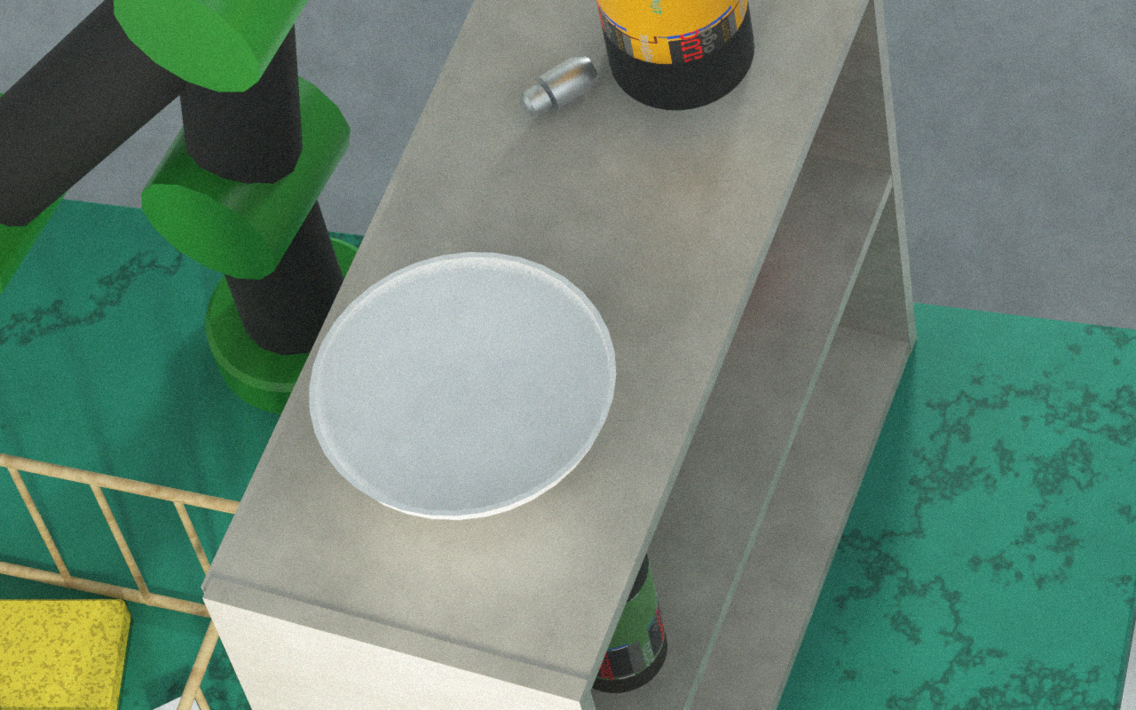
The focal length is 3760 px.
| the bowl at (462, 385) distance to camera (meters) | 1.8 |
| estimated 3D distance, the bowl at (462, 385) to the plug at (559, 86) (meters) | 0.2 |
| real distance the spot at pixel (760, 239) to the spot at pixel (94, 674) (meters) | 0.5 |
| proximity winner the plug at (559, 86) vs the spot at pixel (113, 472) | plug at (559, 86) |
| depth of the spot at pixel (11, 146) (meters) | 2.2 |
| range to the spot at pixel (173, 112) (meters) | 3.4 |
